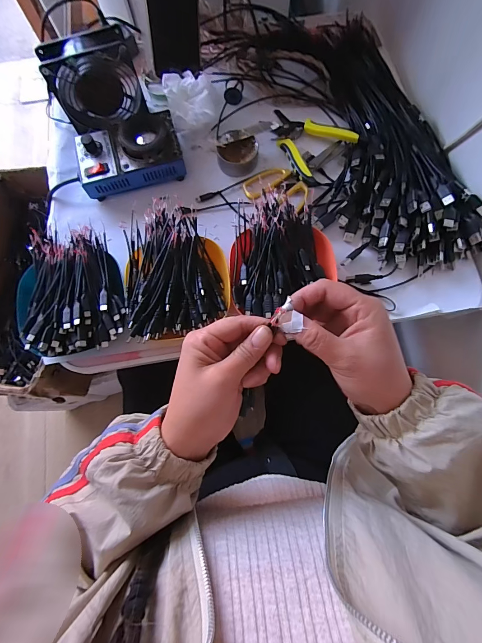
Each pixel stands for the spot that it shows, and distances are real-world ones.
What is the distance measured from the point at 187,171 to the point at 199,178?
23 mm

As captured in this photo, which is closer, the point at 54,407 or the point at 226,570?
the point at 226,570

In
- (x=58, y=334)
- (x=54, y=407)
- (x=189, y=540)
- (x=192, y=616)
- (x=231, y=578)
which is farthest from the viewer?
(x=54, y=407)

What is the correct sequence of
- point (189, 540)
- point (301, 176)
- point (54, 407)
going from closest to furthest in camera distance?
point (189, 540)
point (301, 176)
point (54, 407)

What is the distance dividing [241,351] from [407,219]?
31.6cm

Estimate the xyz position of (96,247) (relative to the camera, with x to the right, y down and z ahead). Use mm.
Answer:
(-195, -100, 432)

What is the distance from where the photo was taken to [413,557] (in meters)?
0.22

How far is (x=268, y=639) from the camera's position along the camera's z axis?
18.7cm

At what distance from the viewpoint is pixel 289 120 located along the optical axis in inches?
20.29

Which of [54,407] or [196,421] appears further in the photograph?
[54,407]

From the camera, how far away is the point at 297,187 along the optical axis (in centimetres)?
46.7

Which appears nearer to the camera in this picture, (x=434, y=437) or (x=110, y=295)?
(x=434, y=437)

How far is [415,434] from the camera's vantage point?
0.25 meters

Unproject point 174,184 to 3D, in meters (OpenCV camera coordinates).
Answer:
(-0.102, -0.210, 0.490)

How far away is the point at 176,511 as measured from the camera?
25.3 cm

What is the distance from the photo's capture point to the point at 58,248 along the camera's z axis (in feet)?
1.40

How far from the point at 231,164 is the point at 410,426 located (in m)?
0.43

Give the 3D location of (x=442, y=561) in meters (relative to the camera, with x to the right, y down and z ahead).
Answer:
(0.135, 0.160, 0.214)

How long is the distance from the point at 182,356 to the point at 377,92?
52.3 cm

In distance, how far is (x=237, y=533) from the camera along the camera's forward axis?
255mm

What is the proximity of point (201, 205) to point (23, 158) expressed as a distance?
3.603 feet

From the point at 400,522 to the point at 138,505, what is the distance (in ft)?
0.66

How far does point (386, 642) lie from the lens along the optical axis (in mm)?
154
